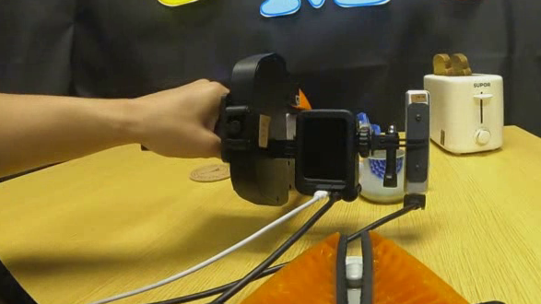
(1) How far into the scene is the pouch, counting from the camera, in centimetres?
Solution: Not visible.
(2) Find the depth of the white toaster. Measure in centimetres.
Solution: About 43.0 cm.
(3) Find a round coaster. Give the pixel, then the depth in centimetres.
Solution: x=209, y=173, 56.7 cm
